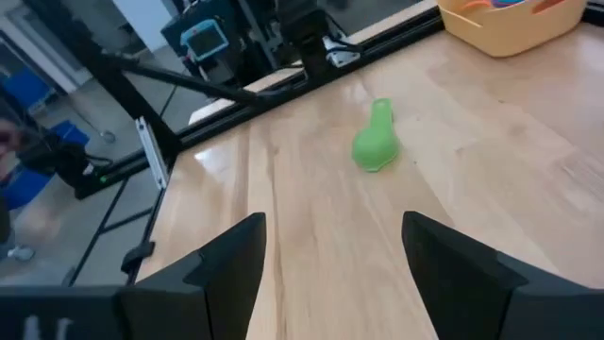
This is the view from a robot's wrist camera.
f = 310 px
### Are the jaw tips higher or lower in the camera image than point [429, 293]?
higher

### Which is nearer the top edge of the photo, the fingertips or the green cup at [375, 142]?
the green cup at [375, 142]

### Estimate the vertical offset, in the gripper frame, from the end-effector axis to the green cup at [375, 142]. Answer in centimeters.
4.3 cm down

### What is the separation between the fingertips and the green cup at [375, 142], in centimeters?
29.1 cm

